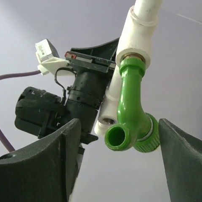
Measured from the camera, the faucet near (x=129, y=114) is 15 cm away.
